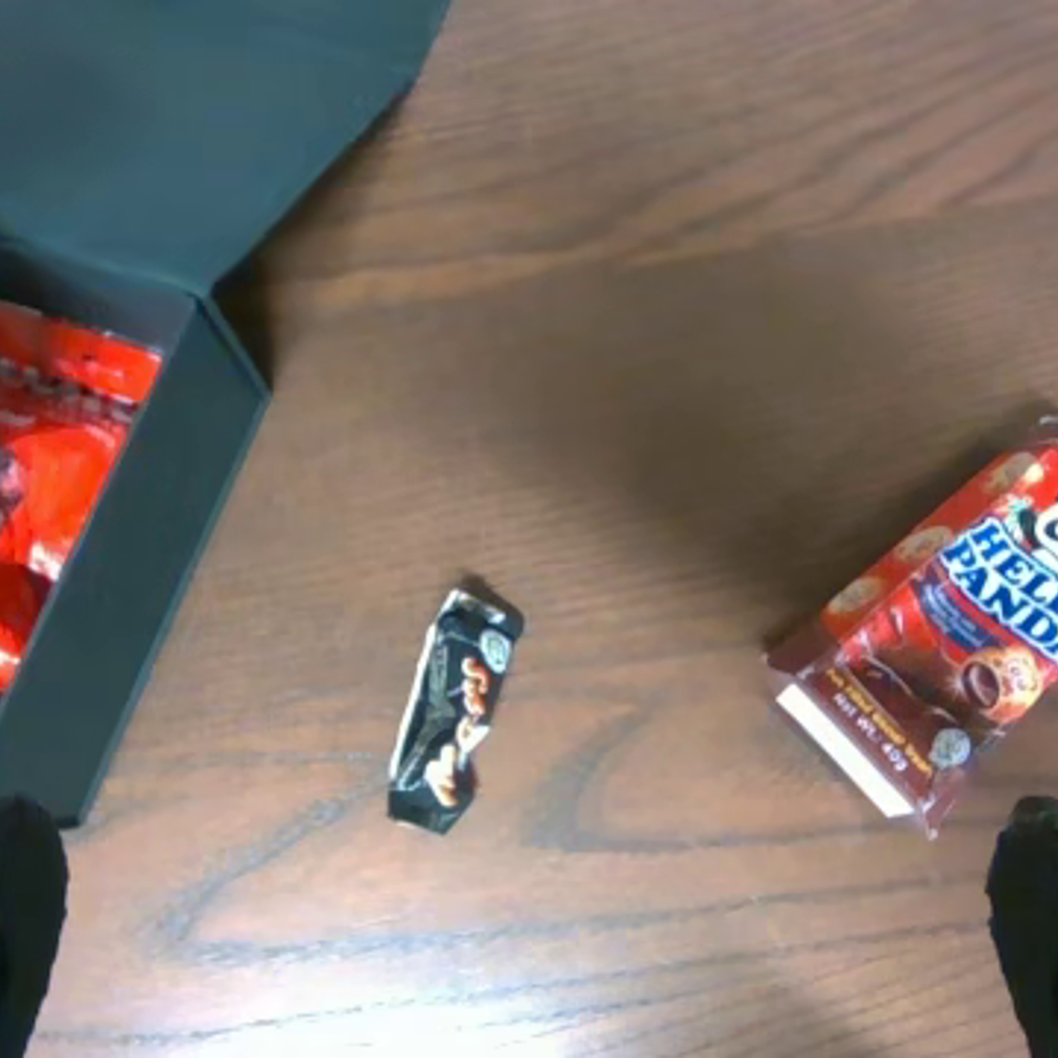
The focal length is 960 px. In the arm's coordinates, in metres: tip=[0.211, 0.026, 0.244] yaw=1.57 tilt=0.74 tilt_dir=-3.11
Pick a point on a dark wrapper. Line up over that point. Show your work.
Dark wrapper: at (477, 630)
Spot straight below the gripper: (545, 841)
Gap right in the image ≈ -0.025 m
Gap up in the image ≈ 0.071 m
Image right, in the arm's axes = (cos(yaw), sin(yaw)) = (cos(1.57), sin(1.57)) = (0.001, 1.000)
Image up, in the arm's axes = (-sin(yaw), cos(yaw)) = (-1.000, 0.001)
Move = gap right × image right + gap up × image up = -0.025 × (0.001, 1.000) + 0.071 × (-1.000, 0.001) = (-0.071, -0.025) m
New position = tip + move = (0.211, 0.026) + (-0.071, -0.025) = (0.140, 0.001) m
Length of the move = √((-0.071)² + (-0.025)²) = 0.075 m
Lined up before moving (within 0.02 m)? 0.075 ≥ 0.02, so no
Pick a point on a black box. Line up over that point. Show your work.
Black box: at (157, 119)
Spot straight below the gripper: (545, 841)
Gap right in the image ≈ -0.146 m
Gap up in the image ≈ 0.255 m
Image right, in the arm's axes = (cos(yaw), sin(yaw)) = (cos(1.57), sin(1.57)) = (0.001, 1.000)
Image up, in the arm's axes = (-sin(yaw), cos(yaw)) = (-1.000, 0.001)
Move = gap right × image right + gap up × image up = -0.146 × (0.001, 1.000) + 0.255 × (-1.000, 0.001) = (-0.255, -0.146) m
New position = tip + move = (0.211, 0.026) + (-0.255, -0.146) = (-0.044, -0.120) m
Length of the move = √((-0.255)² + (-0.146)²) = 0.294 m
Lined up before moving (within 0.02 m)? 0.294 ≥ 0.02, so no
